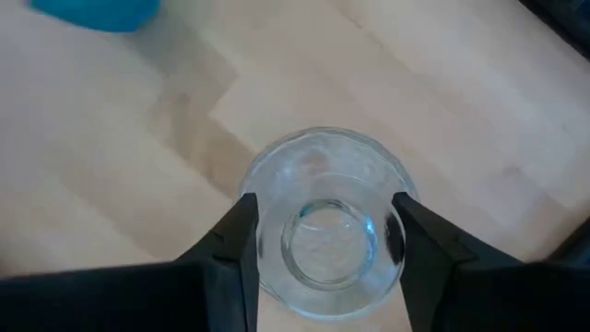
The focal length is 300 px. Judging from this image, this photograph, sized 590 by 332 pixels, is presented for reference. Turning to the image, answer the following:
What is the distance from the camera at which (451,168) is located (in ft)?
0.88

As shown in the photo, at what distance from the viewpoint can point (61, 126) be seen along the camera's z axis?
0.28 m

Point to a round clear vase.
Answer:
[328, 230]

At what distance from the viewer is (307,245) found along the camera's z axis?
102 mm

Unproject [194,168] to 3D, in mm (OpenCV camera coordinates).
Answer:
(-93, 3, 277)

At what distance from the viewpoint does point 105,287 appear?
0.123 ft

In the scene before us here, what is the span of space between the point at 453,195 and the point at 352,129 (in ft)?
0.36

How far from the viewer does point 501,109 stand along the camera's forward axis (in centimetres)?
26.3

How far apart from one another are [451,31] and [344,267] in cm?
25.0

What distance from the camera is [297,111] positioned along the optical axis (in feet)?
0.89

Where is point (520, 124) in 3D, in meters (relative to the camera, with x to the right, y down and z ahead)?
(0.201, -0.036, 0.264)

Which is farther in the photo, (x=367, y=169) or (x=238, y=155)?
(x=238, y=155)

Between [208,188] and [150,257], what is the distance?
0.295 ft

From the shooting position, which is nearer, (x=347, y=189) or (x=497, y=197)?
(x=347, y=189)

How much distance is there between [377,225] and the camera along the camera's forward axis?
0.10 m

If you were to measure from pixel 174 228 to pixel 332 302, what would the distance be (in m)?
0.22

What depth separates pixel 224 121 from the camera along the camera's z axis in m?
0.27

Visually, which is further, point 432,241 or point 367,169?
point 367,169
